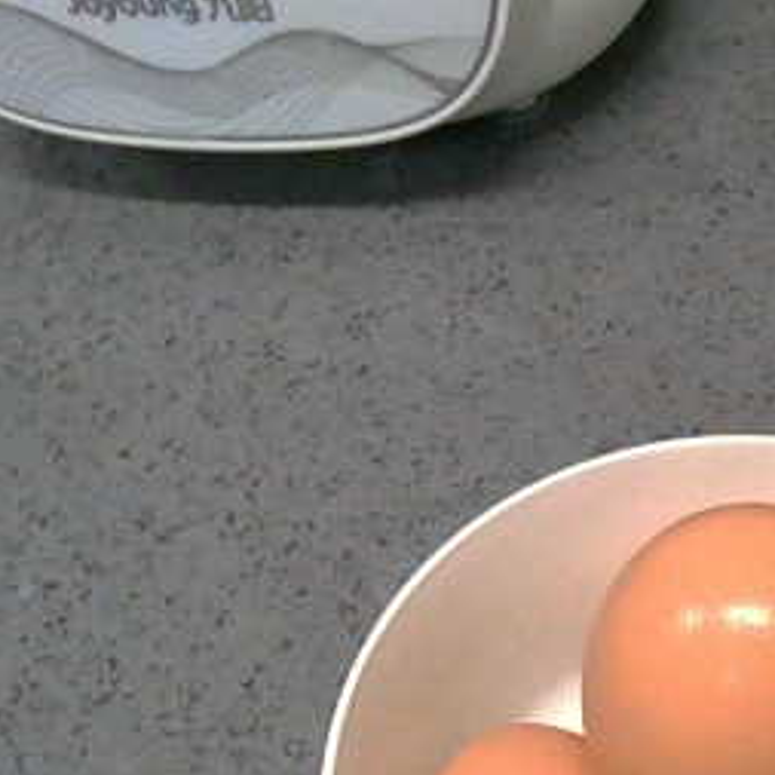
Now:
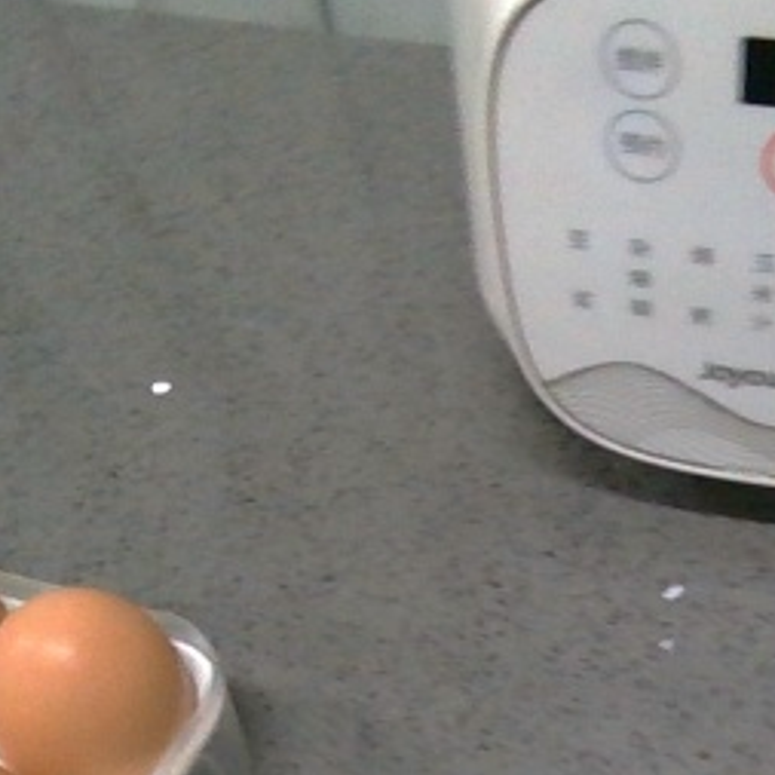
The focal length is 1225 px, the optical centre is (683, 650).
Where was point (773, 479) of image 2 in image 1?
[208, 140]
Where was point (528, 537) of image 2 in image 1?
out of view
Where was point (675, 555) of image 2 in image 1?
[131, 248]
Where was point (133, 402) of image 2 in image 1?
out of view
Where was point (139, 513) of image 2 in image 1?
out of view
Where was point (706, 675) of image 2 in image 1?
[141, 370]
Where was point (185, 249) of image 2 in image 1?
out of view
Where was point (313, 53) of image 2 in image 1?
out of view
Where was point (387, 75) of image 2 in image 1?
out of view
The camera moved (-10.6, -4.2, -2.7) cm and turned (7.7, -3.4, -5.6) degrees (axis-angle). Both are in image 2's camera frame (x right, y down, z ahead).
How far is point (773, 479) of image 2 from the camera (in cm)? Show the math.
Match in image 1: (208, 140)
Lens distortion: small
Without the rotation = (208, 140) rotated by (-7.7, 3.4, 5.6) degrees = (350, 295)
Shift in x = 350 - 773 = -423 px
Pixels from centre = 350 - 683 = -333 px
Depth = (focal length * move right - pixels from centre * move ahead) / shift = (1225 * (-10.6) - (-333) * (-2.7)) / (-423) = (-12985 - 899.1) / (-423) = -13884.1 / (-423) = 32.8 cm
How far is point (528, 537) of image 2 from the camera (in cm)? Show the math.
Match in image 1: out of view, so can't triangulate
Depth: about 34.6 cm
